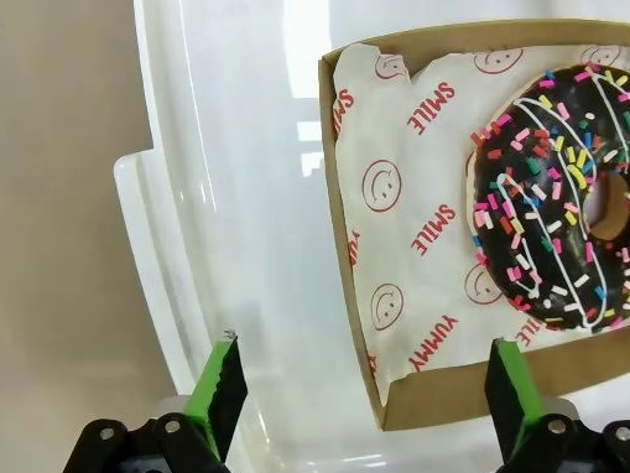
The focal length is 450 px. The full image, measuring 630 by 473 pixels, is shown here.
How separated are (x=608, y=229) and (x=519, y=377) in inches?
2.73

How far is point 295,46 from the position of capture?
0.150 m

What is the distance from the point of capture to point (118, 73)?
15.8 cm

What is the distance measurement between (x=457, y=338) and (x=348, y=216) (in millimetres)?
72

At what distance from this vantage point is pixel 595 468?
7.5 centimetres

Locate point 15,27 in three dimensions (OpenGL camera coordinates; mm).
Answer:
(-136, 91, -154)

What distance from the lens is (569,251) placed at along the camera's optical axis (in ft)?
0.408

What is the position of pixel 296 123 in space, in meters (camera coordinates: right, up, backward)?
(-0.007, 0.040, -0.157)

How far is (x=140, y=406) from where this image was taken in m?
0.201

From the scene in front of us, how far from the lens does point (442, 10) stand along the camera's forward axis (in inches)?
5.62

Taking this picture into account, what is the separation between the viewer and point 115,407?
203mm

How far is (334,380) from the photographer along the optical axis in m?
0.185

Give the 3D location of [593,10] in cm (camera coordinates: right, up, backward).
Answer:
(10.9, 8.9, -13.7)

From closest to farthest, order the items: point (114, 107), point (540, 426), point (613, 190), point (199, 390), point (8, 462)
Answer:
1. point (540, 426)
2. point (199, 390)
3. point (613, 190)
4. point (114, 107)
5. point (8, 462)

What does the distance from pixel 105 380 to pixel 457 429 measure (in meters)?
0.170

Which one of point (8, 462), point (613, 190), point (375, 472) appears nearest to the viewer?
point (613, 190)

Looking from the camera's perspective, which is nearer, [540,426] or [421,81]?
[540,426]

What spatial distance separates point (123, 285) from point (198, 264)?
0.047 m

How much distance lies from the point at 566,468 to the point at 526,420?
0.050 feet

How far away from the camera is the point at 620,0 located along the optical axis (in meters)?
0.134

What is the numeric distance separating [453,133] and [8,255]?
208 millimetres

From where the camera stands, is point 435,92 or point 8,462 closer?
point 435,92

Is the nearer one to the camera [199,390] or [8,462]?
[199,390]
